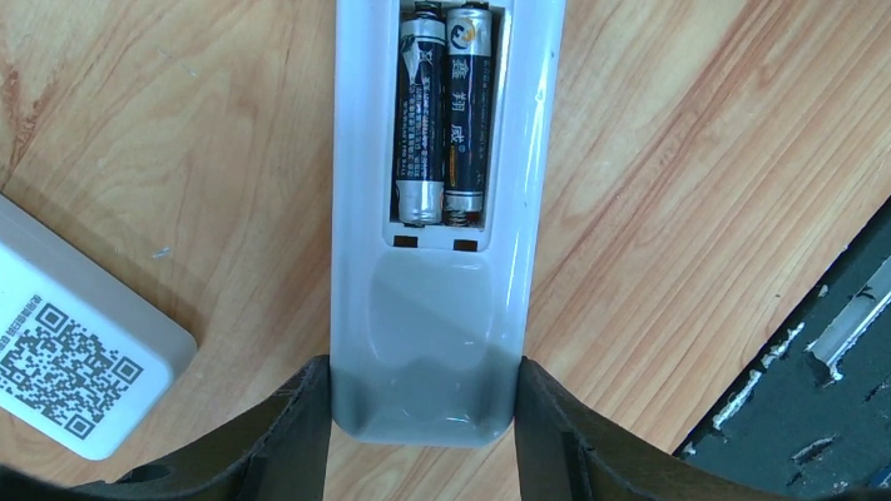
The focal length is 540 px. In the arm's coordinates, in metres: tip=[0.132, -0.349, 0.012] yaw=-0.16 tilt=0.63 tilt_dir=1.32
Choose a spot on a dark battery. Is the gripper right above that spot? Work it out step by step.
Dark battery: at (421, 40)
Where the gripper would land: (424, 369)
Offset right in the image ≈ -0.003 m
Offset up in the image ≈ 0.080 m
Image right, in the arm's axes = (cos(yaw), sin(yaw)) = (cos(-0.16), sin(-0.16)) = (0.987, -0.159)
Image up, in the arm's axes = (-sin(yaw), cos(yaw)) = (0.159, 0.987)
Move = offset right * image right + offset up * image up = -0.003 * (0.987, -0.159) + 0.080 * (0.159, 0.987) = (0.010, 0.079) m
Target = tip + move = (0.132, -0.349) + (0.010, 0.079) = (0.142, -0.270) m
Length of the move = sqrt(0.010^2 + 0.079^2) = 0.080 m
Lined up (within 0.02 m)? 0.080 >= 0.02, so no
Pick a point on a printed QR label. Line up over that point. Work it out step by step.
Printed QR label: at (59, 370)
Where the gripper would land: (424, 369)
Offset right in the image ≈ -0.086 m
Offset up in the image ≈ 0.007 m
Image right, in the arm's axes = (cos(yaw), sin(yaw)) = (cos(-0.16), sin(-0.16)) = (0.987, -0.159)
Image up, in the arm's axes = (-sin(yaw), cos(yaw)) = (0.159, 0.987)
Move = offset right * image right + offset up * image up = -0.086 * (0.987, -0.159) + 0.007 * (0.159, 0.987) = (-0.084, 0.021) m
Target = tip + move = (0.132, -0.349) + (-0.084, 0.021) = (0.048, -0.328) m
Length of the move = sqrt((-0.084)^2 + 0.021^2) = 0.087 m
Already lined up (within 0.02 m)? 0.087 >= 0.02, so no
